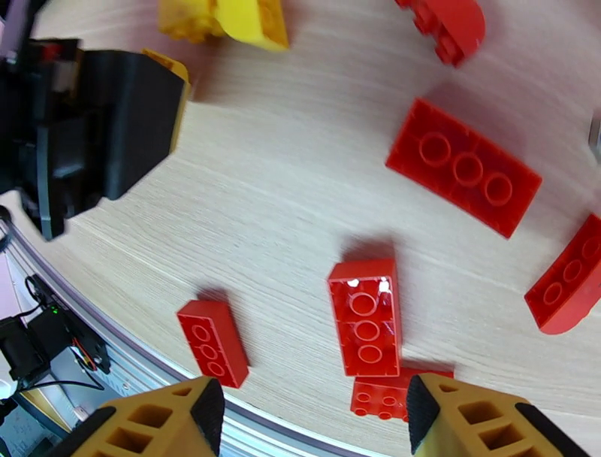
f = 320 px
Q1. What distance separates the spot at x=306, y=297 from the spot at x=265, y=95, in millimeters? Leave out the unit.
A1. 114

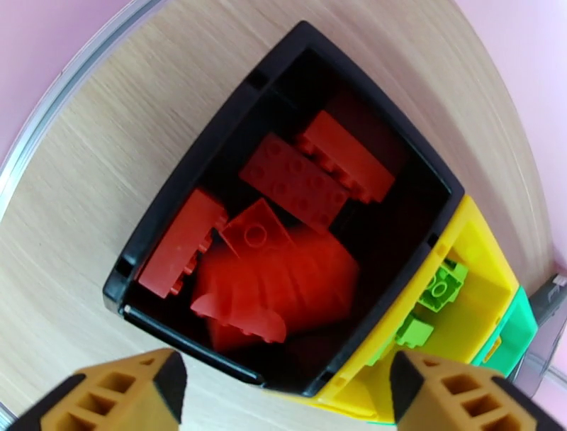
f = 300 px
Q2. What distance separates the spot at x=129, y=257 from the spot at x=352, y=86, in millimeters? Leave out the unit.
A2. 115

